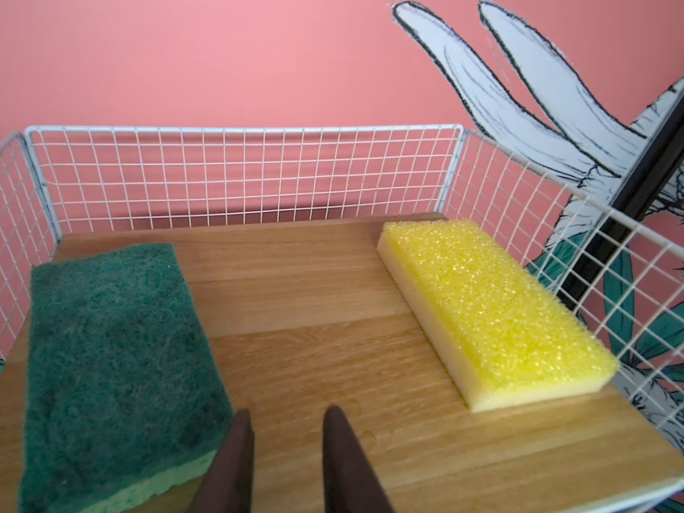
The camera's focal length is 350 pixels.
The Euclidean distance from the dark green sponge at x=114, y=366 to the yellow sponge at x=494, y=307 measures 0.182m.
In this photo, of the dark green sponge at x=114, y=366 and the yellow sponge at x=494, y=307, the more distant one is the yellow sponge.
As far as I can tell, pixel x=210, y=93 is 0.309m from the camera.
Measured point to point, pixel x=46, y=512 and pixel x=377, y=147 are 0.389m apart.
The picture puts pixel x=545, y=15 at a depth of 0.398m.
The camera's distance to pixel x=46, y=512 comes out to 0.098m.
